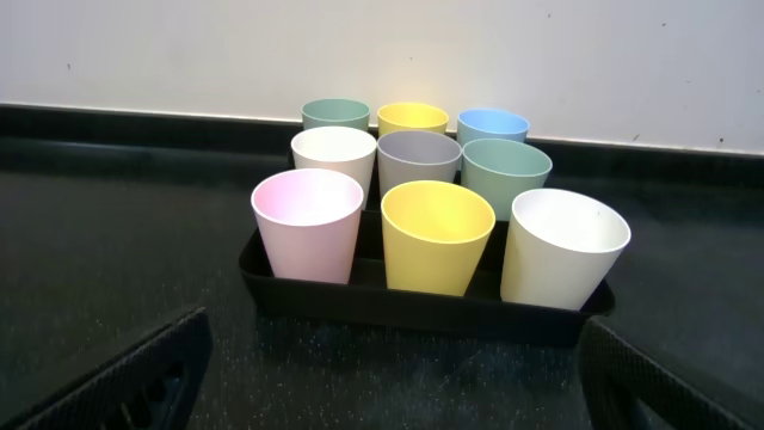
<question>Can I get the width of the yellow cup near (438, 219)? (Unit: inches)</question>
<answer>2.6 in</answer>
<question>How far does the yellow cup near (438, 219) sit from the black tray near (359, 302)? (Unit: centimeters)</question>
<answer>9.0 cm</answer>
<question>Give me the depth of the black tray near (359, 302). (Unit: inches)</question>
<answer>10.6 in</answer>
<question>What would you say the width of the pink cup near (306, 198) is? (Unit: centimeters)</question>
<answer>6.6 cm</answer>
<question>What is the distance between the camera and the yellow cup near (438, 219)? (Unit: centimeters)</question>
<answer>30.3 cm</answer>
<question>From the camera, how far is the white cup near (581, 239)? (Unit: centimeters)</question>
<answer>28.1 cm</answer>
